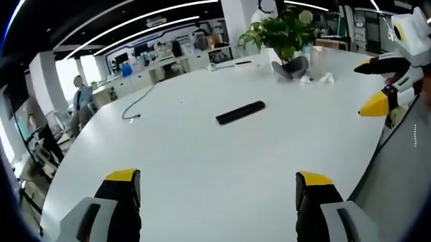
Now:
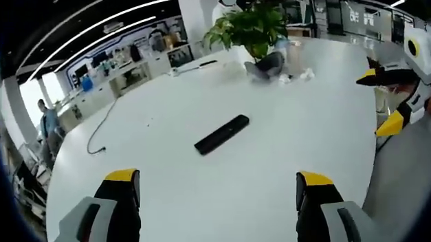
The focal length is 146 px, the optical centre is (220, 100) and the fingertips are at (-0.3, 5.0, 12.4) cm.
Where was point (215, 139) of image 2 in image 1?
[234, 114]
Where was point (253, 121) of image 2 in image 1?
[268, 107]
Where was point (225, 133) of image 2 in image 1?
[243, 111]
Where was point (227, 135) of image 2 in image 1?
[245, 113]
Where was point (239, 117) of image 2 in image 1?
[257, 102]
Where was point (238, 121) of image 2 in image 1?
[255, 105]
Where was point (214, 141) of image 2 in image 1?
[233, 116]
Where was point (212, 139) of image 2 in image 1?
[232, 114]
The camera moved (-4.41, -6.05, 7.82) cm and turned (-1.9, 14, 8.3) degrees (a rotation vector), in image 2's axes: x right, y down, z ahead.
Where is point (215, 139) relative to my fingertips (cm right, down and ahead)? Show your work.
Match in image 1: (234, 114)
Lens distortion: small
Corrected for the turn = (234, 114) rotated by (1.9, -14, -8.3) degrees = (200, 110)
Shift in y = 110 - 139 = -29 px
Pixels from centre = 110 - 100 = 10 px
Depth = (focal length * move down - pixels from centre * move ahead) / shift = (146 * (-6.05) - 10 * 7.82) / (-29) = (-883.3 - 78.2) / (-29) = -961.5 / (-29) = 33.2 cm
Right of the camera ≈ -1.1 cm
Down from the camera ≈ 9.1 cm
From the fingertips = (right, down, depth) - fingertips = (-1.1, 9.1, 33.2) - (-0.3, 5.0, 12.4) = (-0.8, 4.1, 20.8) cm
If I closed now, would that point be between the fingertips? no
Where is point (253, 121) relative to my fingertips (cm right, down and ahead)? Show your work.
Match in image 1: (268, 107)
Lens distortion: small
Corrected for the turn = (268, 107) rotated by (1.9, -14, -8.3) degrees = (231, 98)
Shift in y = 98 - 121 = -23 px
Pixels from centre = 98 - 100 = -2 px
Depth = (focal length * move down - pixels from centre * move ahead) / shift = (146 * (-6.05) - (-2) * 7.82) / (-23) = (-883.3 - (-15.64)) / (-23) = -867.66 / (-23) = 37.7 cm
Right of the camera ≈ 8.7 cm
Down from the camera ≈ 5.6 cm
From the fingertips = (right, down, depth) - fingertips = (8.7, 5.6, 37.7) - (-0.3, 5.0, 12.4) = (9.0, 0.6, 25.3) cm
If I closed now, would that point be between the fingertips? no
